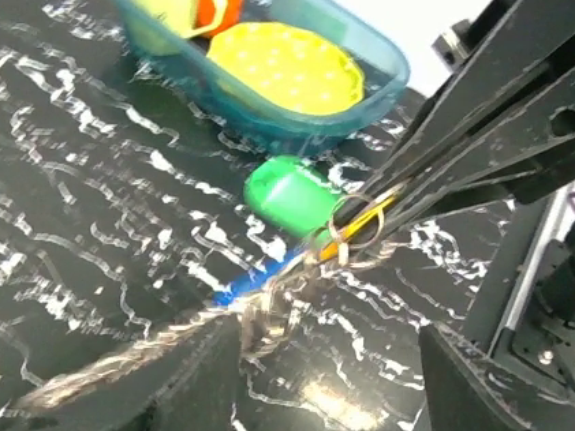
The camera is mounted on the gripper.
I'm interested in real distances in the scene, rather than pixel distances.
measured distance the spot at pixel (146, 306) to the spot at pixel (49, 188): 158 millimeters.
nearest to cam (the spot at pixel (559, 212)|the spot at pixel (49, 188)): The spot at pixel (49, 188).
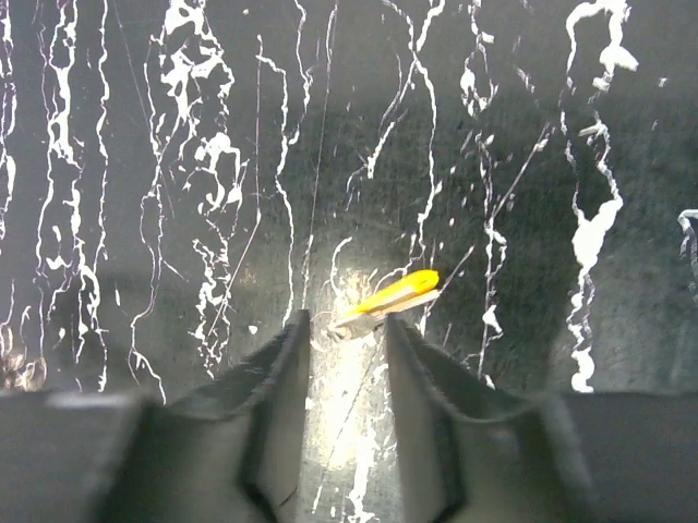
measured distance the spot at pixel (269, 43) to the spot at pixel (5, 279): 259 millimeters.
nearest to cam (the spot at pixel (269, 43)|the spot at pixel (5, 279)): The spot at pixel (269, 43).
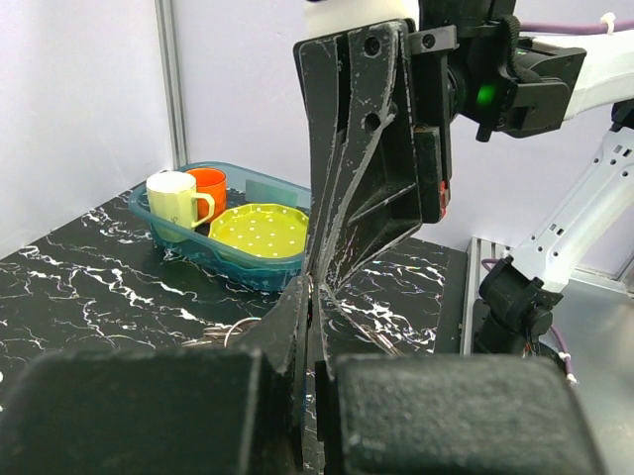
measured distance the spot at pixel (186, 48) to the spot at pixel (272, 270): 566 millimeters.
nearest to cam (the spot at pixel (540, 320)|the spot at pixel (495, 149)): The spot at pixel (540, 320).
